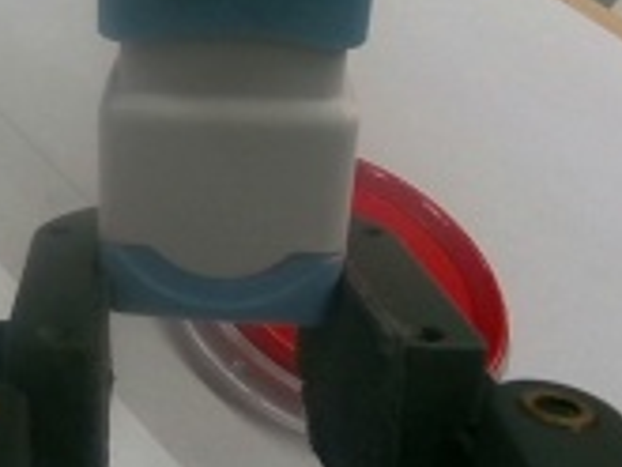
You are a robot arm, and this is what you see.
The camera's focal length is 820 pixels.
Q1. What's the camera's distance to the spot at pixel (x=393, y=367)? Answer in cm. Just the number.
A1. 7.3

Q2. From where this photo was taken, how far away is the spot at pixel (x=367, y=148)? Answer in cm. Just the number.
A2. 25.3

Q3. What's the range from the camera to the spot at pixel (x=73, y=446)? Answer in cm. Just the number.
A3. 6.7

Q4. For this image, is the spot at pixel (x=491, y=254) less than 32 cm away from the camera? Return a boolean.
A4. true

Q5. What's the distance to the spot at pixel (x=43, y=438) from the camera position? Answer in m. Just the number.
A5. 0.067

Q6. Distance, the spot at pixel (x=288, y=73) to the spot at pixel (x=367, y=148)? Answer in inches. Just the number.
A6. 7.5

